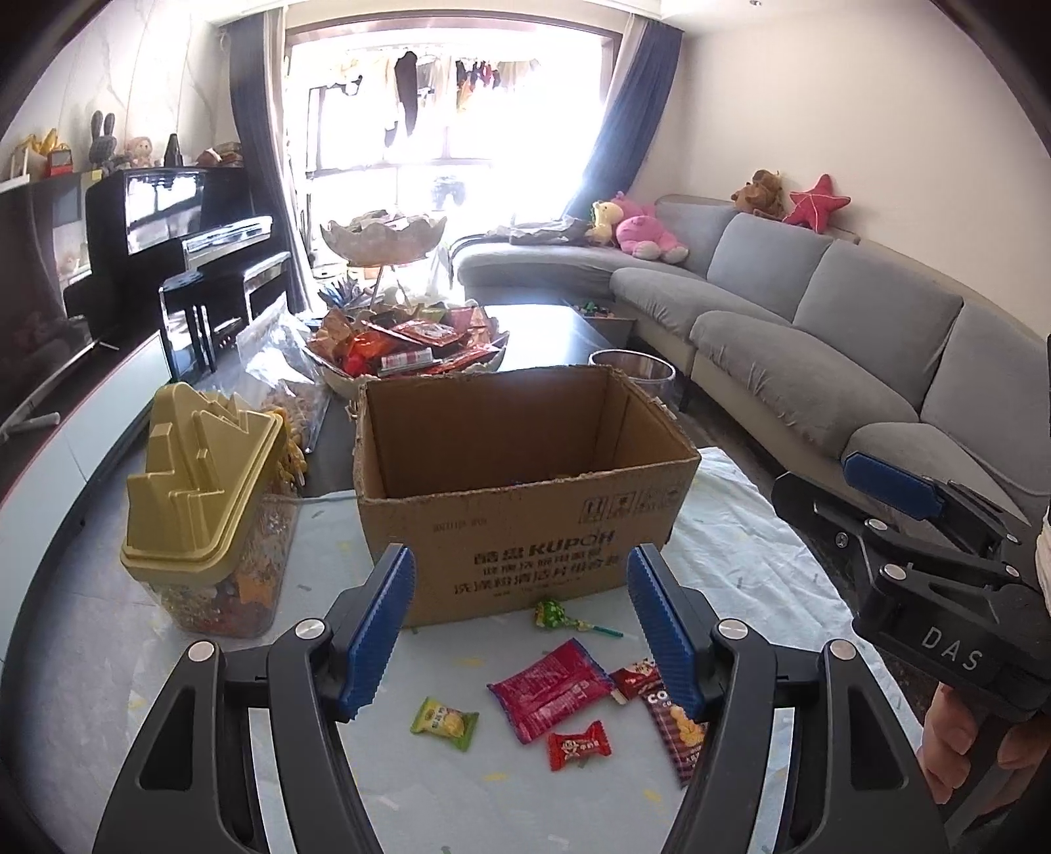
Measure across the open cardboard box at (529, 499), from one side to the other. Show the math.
Real size ≈ 19.7 cm
Opposite edges: (516, 370), (540, 600)
Size in the image = √((540 - 516)² + (600 - 370)²) = 231 px
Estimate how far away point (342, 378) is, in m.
0.43
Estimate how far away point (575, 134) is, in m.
2.71
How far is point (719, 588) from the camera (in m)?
0.34
